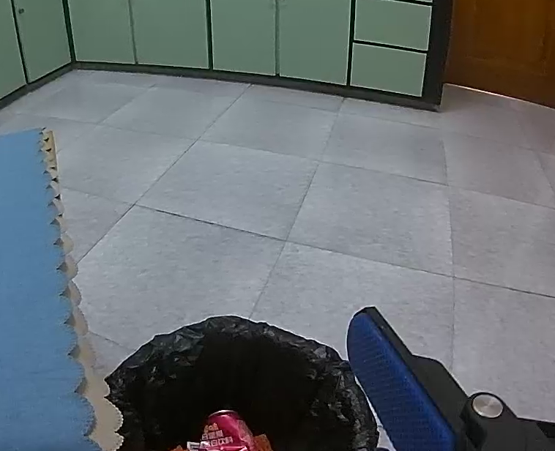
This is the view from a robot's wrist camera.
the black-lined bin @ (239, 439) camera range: 63 centimeters
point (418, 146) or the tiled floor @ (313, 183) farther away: point (418, 146)
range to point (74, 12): 220 centimeters
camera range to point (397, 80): 201 centimeters
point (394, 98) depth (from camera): 208 centimeters
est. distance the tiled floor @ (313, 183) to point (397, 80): 87 centimeters
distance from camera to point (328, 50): 202 centimeters
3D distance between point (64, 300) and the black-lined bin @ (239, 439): 40 centimeters
